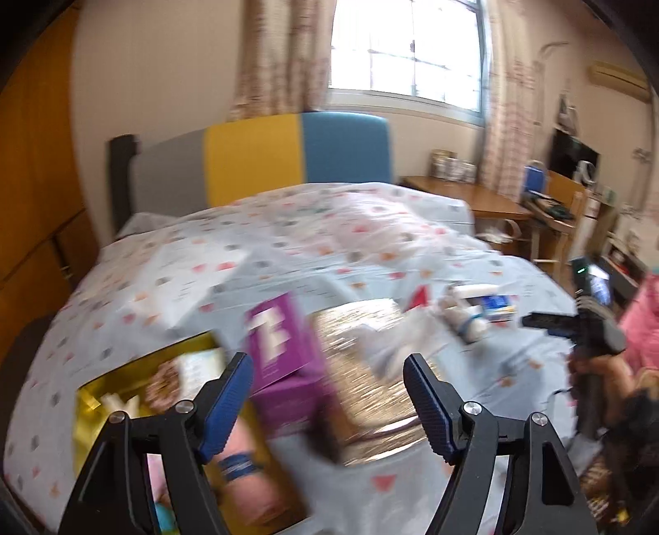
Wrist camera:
<question>What's the distance between the purple box at [284, 354] and pixel [308, 210]?</question>
<answer>About 66cm</answer>
<question>What's the distance between pixel [291, 334] and pixel [226, 198]?</question>
<answer>About 85cm</answer>
<question>What's the distance between pixel [398, 420] and pixel [406, 349]?</question>
<answer>About 7cm</answer>
<question>What's the distance between pixel [337, 223] and pixel [311, 184]?</question>
<answer>About 32cm</answer>
<question>Estimate how far from the lens the purple box at [284, 354] is.</question>
<answer>About 21cm</answer>
<question>depth from camera for pixel [291, 334]</question>
<answer>About 22cm</answer>
<question>How far away does pixel [406, 349] sit from the point where this was shot?</question>
<answer>About 23cm</answer>
<question>How far into the scene is pixel [308, 210], counting from the camera?</question>
<answer>About 79cm</answer>
